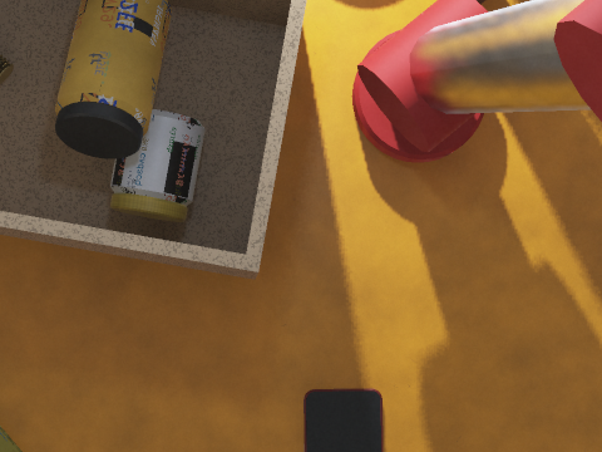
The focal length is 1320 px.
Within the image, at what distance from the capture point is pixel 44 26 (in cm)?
127.6

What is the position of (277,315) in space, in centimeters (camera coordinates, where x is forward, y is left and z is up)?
(127.1, 2.2, -8.7)

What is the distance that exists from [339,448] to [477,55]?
0.484 m

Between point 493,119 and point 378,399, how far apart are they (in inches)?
11.65

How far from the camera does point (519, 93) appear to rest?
86.0cm

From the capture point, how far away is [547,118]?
51.04 inches

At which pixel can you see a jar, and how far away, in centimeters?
(113, 68), 113.7 centimeters

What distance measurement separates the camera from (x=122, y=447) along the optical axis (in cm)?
125.5

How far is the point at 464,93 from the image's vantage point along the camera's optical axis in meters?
0.974

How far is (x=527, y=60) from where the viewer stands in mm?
813

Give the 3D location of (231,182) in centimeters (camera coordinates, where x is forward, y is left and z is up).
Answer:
(127.4, 6.7, 4.2)

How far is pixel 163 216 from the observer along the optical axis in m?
1.206

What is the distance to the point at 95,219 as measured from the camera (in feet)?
4.152
